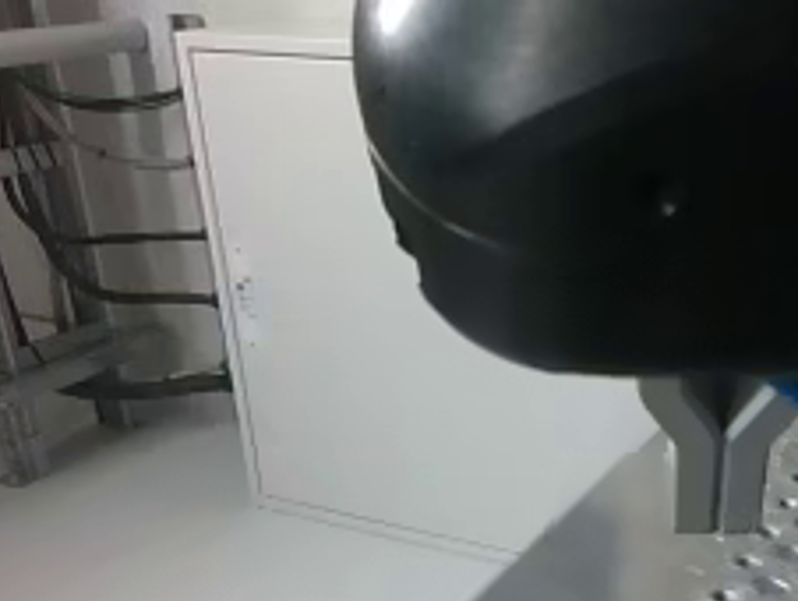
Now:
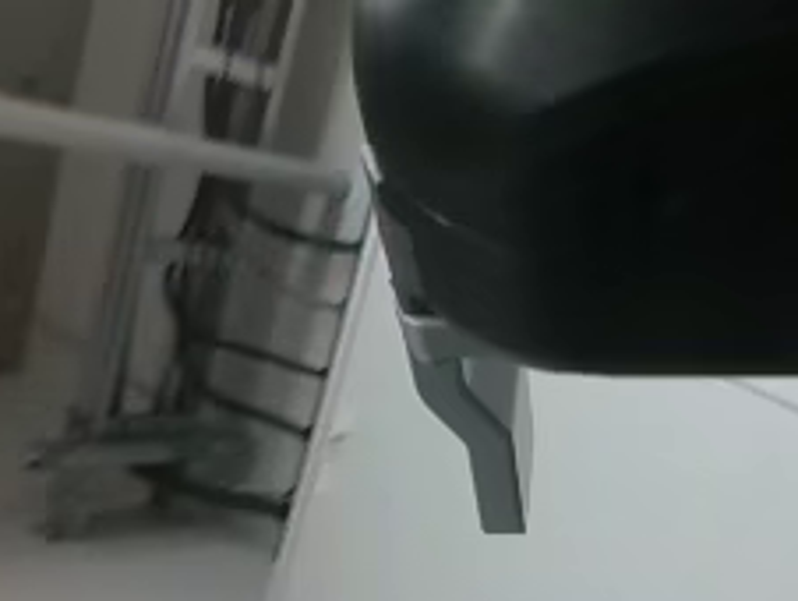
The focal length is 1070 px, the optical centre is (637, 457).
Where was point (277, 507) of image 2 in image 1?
[220, 378]
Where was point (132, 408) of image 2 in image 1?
[36, 335]
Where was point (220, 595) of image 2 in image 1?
[203, 478]
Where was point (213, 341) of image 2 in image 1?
[84, 240]
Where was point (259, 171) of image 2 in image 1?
[49, 49]
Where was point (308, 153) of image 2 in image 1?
[92, 13]
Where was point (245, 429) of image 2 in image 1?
[155, 317]
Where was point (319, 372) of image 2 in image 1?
[199, 234]
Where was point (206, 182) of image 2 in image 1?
out of view
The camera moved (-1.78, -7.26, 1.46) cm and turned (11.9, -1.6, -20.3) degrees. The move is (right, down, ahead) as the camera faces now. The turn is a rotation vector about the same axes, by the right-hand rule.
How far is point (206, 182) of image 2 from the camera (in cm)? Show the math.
Same point in image 1: out of view, so can't triangulate
Depth by eye ≈ 175.9 cm
